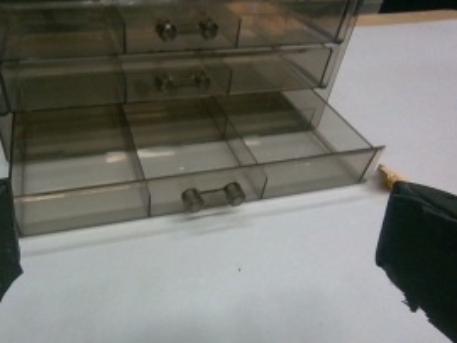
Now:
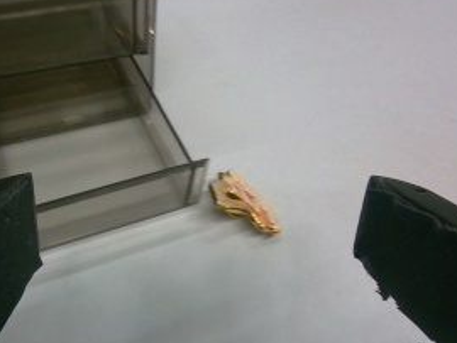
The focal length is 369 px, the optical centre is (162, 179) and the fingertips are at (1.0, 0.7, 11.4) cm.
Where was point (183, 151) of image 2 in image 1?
[364, 140]
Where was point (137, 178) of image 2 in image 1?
[333, 154]
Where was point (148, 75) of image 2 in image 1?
[326, 98]
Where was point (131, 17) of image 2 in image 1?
[324, 64]
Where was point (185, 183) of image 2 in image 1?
[366, 162]
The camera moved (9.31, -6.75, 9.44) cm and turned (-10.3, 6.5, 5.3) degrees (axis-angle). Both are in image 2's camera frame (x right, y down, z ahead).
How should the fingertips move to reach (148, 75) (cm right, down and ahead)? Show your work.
Same point in image 1: (326, 98)
Lens distortion: small
Without the rotation = (326, 98) rotated by (10.3, -6.5, -5.3) degrees = (275, 16)
Disparity in x = 275 - 148 = 127 px
Pixels from centre = 275 - 162 = 113 px
Depth = (focal length * move right - pixels from centre * move ahead) / disparity = (369 * 9.31 - 113 * 9.44) / 127 = (3435.39 - 1066.72) / 127 = 2368.67 / 127 = 18.7 cm
Right of the camera = (x - centre x) * depth / focal length = (148 - 162) * 18.7 / 369 = -0.7 cm
Down from the camera = (y - centre y) * depth / focal length = (75 - 179) * 18.7 / 369 = -5.3 cm
Offset = (right, down, depth) - fingertips = (-0.7, -5.3, 18.7) - (1.0, 0.7, 11.4) = (-1.7, -6.0, 7.3) cm
Between the fingers? no
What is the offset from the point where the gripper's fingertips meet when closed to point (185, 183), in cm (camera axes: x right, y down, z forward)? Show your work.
Same point in image 1: (366, 162)
Lens distortion: small
Without the rotation = (366, 162) rotated by (10.3, -6.5, -5.3) degrees = (314, 80)
Disparity in x = 314 - 185 = 129 px
Pixels from centre = 314 - 162 = 152 px
Depth = (focal length * move right - pixels from centre * move ahead) / disparity = (369 * 9.31 - 152 * 9.44) / 129 = (3435.39 - 1434.88) / 129 = 2000.51 / 129 = 15.5 cm
Right of the camera = (x - centre x) * depth / focal length = (185 - 162) * 15.5 / 369 = 1.0 cm
Down from the camera = (y - centre y) * depth / focal length = (183 - 179) * 15.5 / 369 = 0.2 cm
Offset = (right, down, depth) - fingertips = (1.0, 0.2, 15.5) - (1.0, 0.7, 11.4) = (0.0, -0.5, 4.1) cm
Between the fingers? no
